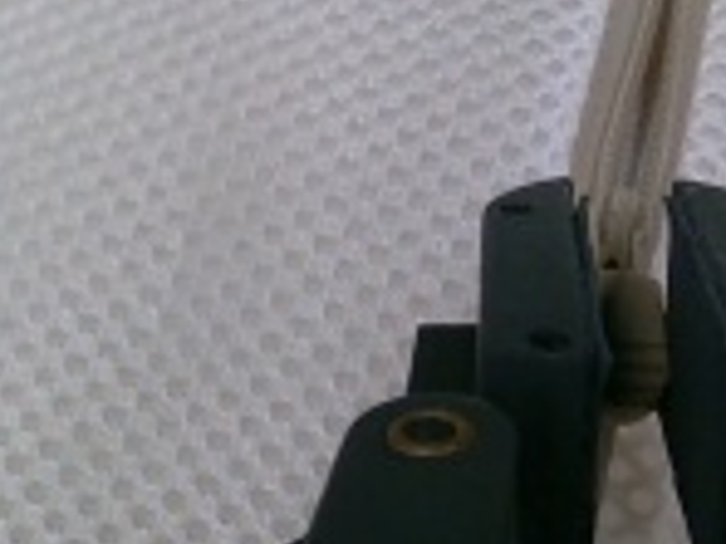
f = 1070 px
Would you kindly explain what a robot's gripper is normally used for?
A gripper is normally used for grasping, holding and moving objects.
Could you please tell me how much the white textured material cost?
I'm sorry, but the photo can't show what it cost.
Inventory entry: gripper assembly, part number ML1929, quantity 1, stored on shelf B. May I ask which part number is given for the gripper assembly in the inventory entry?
It is ML1929.
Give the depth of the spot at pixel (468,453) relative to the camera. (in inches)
About 2.8 inches.
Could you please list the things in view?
In view are dark gripper parts, a beige strip-like item between the jaws, and a white surface with a pattern of small dimples or holes.
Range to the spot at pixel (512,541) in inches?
Maybe 2.5 inches.
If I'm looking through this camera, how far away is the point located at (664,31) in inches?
Its depth is about 5.9 inches.
